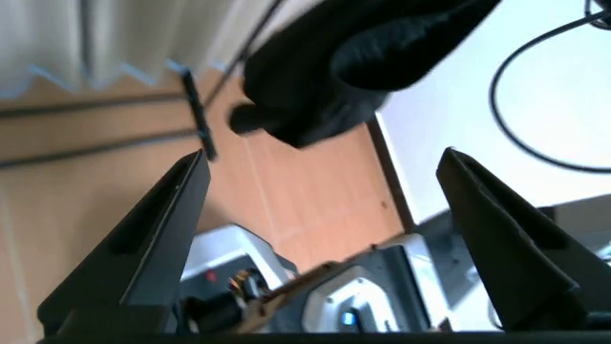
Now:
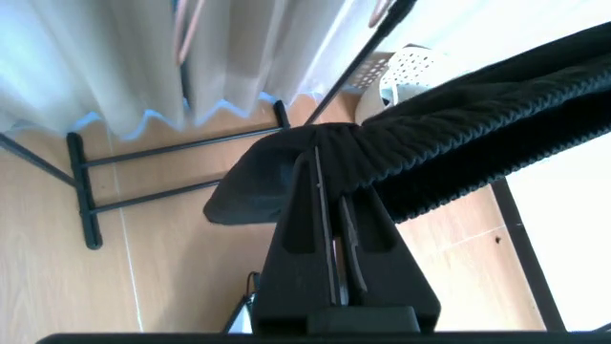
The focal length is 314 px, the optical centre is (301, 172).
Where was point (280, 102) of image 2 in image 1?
[188, 73]
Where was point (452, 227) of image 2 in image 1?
[350, 197]
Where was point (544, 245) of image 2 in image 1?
[419, 208]
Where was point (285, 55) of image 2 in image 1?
[195, 20]
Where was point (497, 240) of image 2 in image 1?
[383, 205]
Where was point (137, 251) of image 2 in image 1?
[19, 220]
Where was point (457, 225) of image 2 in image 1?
[353, 194]
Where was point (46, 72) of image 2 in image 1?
out of view
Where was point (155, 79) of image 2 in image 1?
[45, 22]
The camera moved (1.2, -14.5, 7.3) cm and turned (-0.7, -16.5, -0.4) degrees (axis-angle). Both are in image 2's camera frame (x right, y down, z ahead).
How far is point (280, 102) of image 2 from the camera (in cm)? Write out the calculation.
In image 1: (188, 73)
Lens distortion: small
With the camera's turn undone = (188, 73) rotated by (0.7, 16.5, 0.4) degrees = (283, 74)
Parallax in y = 74 − 102 = -28 px
Pixels from centre = 74 − 172 = -98 px
Depth = (focal length × move down − pixels from centre × move ahead) ÷ parallax = (314 × (-14.5) − (-98) × 7.3) ÷ (-28) = (-4553 − (-715.4)) ÷ (-28) = -3837.6 ÷ (-28) = 137.1 cm
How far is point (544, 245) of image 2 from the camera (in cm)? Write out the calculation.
In image 1: (419, 208)
Lens distortion: small
With the camera's turn undone = (419, 208) rotated by (0.7, 16.5, 0.4) degrees = (538, 211)
Parallax in y = 211 − 245 = -34 px
Pixels from centre = 211 − 172 = 39 px
Depth = (focal length × move down − pixels from centre × move ahead) ÷ parallax = (314 × (-14.5) − 39 × 7.3) ÷ (-34) = (-4553 − 284.7) ÷ (-34) = -4837.7 ÷ (-34) = 142.3 cm
